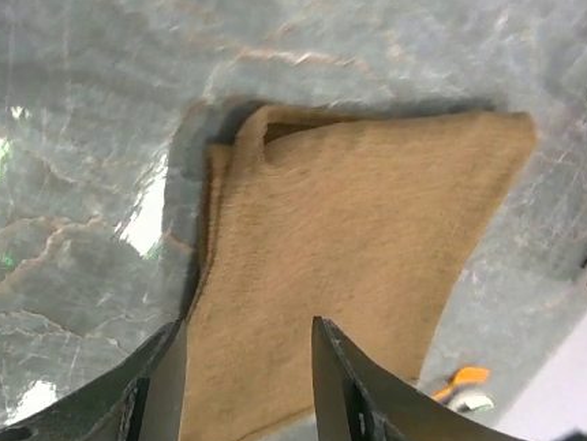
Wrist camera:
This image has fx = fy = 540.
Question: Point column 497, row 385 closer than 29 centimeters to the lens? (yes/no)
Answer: No.

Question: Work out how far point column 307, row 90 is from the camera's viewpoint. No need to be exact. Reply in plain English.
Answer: 25 centimeters, roughly.

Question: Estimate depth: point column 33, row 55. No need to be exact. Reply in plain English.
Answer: About 17 centimeters.

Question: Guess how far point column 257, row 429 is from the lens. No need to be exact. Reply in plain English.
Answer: Point column 257, row 429 sits about 36 centimeters away.

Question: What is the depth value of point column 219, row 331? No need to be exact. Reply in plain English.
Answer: Looks like 28 centimeters.

